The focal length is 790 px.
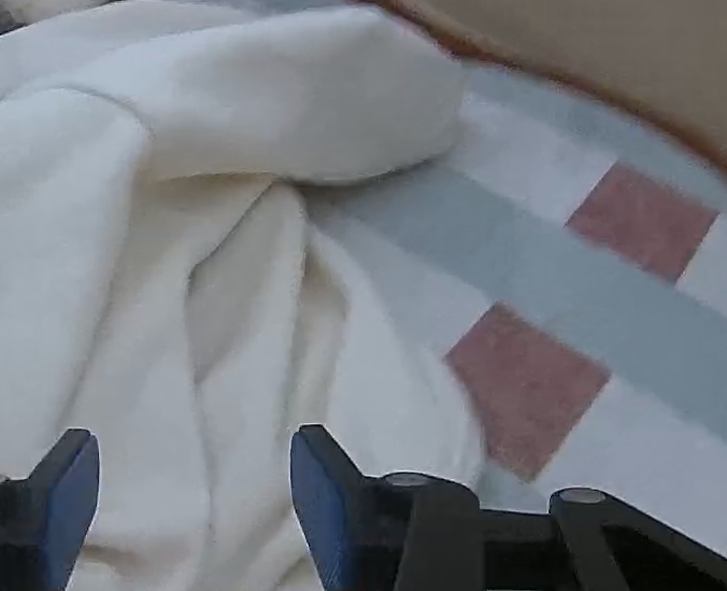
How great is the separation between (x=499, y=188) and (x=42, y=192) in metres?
0.237

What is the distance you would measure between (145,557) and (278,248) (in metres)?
0.146

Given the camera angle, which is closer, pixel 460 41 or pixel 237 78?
pixel 237 78

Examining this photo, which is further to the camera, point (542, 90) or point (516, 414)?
point (542, 90)

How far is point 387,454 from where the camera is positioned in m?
0.291

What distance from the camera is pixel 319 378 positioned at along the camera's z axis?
1.025 feet

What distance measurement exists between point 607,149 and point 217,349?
9.72 inches

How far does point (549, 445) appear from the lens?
32.4 cm

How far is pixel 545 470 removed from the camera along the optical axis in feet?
1.040

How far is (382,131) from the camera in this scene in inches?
15.49

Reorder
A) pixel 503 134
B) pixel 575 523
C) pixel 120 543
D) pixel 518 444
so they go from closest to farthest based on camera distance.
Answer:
1. pixel 575 523
2. pixel 120 543
3. pixel 518 444
4. pixel 503 134

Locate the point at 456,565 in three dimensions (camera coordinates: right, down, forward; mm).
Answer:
(10, 27, 79)

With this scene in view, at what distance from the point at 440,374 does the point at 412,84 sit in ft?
0.493

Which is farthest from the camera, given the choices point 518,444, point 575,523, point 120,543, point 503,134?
point 503,134

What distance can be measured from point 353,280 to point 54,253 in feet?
0.408

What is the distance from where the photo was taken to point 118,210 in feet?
0.901

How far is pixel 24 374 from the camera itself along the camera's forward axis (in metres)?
0.251

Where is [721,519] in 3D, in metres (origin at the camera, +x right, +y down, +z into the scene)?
(0.147, 0.088, 0.294)

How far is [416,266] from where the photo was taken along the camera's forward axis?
0.388 m

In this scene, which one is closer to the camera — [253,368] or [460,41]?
[253,368]

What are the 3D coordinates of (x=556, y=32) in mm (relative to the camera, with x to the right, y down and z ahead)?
(122, -154, 463)

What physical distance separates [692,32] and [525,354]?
7.95 inches

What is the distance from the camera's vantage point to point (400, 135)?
0.403 m
